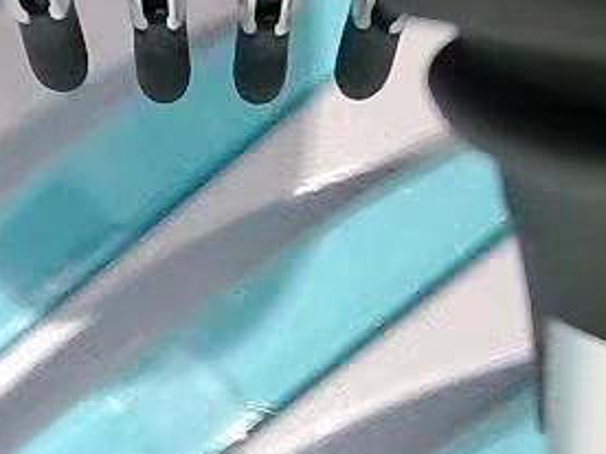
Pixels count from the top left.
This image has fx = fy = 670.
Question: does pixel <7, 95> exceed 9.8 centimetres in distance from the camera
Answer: yes

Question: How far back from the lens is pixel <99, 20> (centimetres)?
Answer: Depth: 22.8 centimetres.

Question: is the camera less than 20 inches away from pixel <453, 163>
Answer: yes

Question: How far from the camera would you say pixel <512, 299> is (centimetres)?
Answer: I'd say 18.9 centimetres.

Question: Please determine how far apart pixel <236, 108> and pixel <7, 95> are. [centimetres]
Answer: About 8.3 centimetres, straight-line.

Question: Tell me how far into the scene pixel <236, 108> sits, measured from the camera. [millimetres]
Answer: Roughly 213 millimetres.

